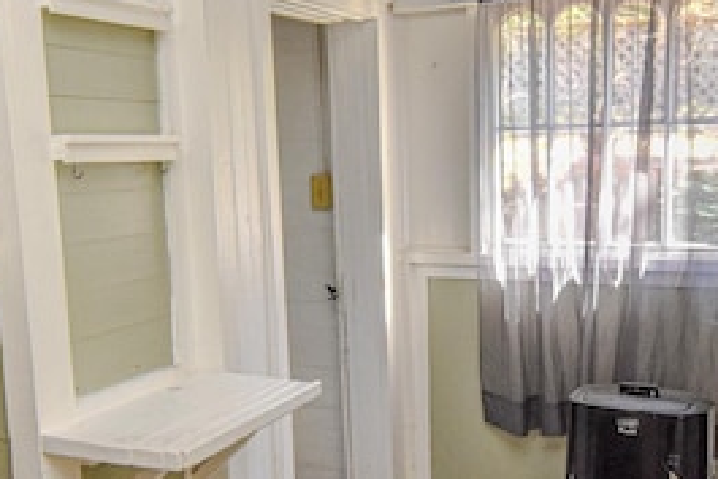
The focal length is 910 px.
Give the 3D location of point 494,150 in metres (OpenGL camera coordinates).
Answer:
(0.43, 0.28, -2.94)

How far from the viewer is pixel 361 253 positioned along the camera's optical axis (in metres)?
3.11

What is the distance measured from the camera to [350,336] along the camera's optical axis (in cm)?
316

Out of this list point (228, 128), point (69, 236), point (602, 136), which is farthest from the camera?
point (602, 136)

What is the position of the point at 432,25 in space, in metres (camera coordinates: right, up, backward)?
(0.24, 0.71, -3.10)

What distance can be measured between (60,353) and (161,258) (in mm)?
363

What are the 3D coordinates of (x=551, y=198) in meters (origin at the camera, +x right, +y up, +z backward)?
(0.60, 0.12, -2.86)

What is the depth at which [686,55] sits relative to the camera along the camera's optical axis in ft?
8.66

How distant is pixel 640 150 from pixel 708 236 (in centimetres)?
33

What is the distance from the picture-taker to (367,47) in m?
3.03

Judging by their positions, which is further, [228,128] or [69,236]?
[228,128]

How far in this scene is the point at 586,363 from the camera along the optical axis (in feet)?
9.45

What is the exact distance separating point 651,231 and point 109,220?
1.64 m

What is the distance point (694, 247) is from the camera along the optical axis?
2713mm

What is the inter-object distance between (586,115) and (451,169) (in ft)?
1.73

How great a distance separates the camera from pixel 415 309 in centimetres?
321

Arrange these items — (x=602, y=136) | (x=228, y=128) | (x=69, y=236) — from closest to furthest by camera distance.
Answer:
(x=69, y=236)
(x=228, y=128)
(x=602, y=136)

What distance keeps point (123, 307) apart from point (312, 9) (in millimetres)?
1219

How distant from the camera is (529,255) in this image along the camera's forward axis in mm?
2924

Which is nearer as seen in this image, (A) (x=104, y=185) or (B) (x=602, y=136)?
(A) (x=104, y=185)

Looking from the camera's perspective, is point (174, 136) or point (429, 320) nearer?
point (174, 136)

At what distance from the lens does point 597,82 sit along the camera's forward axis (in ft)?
9.02

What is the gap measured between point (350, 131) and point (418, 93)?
274 millimetres
